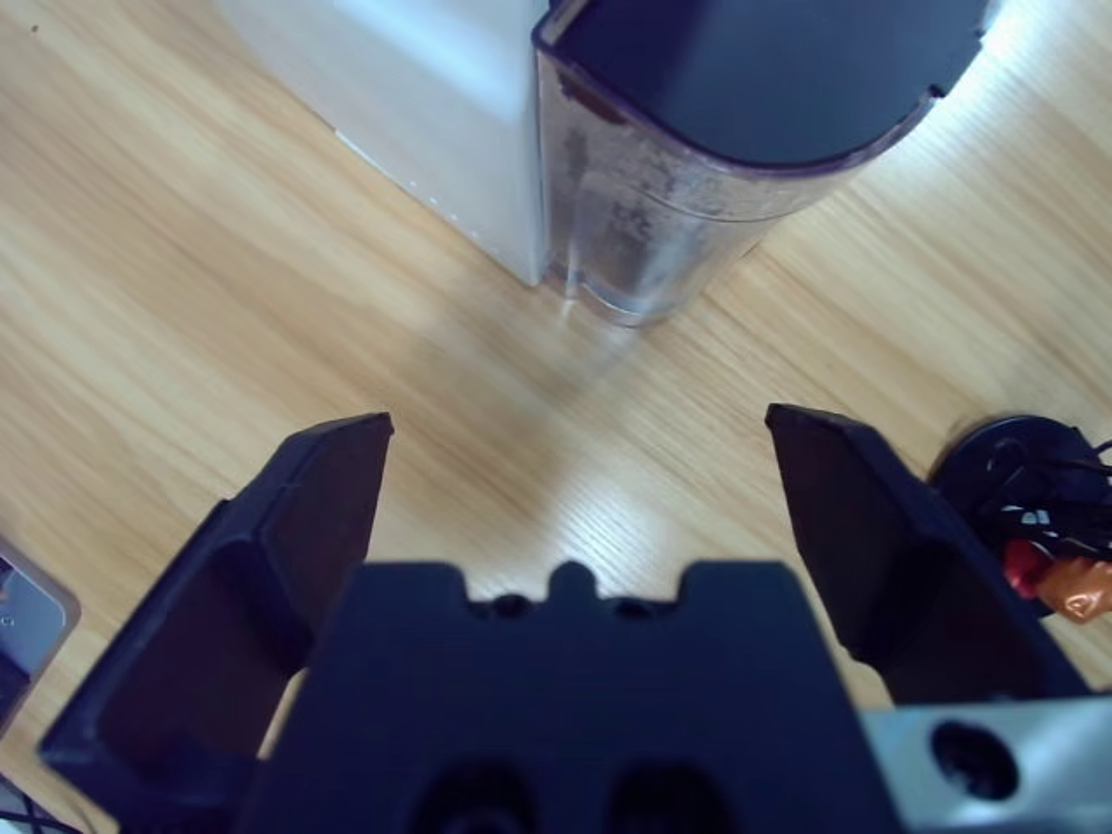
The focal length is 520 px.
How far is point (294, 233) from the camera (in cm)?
25.8
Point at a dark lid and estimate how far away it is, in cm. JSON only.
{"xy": [761, 82], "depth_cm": 9.9}
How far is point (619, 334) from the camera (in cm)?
26.8
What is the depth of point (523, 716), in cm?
4.4
